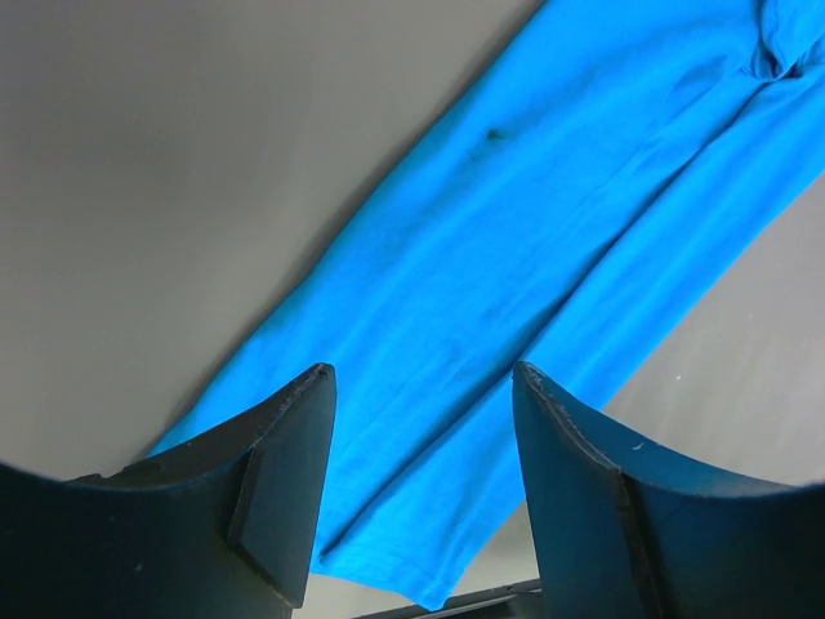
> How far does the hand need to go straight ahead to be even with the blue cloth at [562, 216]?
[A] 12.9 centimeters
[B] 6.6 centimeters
[A] 12.9 centimeters
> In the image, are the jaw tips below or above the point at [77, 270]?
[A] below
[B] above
[A] below
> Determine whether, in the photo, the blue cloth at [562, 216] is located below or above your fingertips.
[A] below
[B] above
[B] above
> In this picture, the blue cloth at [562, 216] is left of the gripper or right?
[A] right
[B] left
[A] right
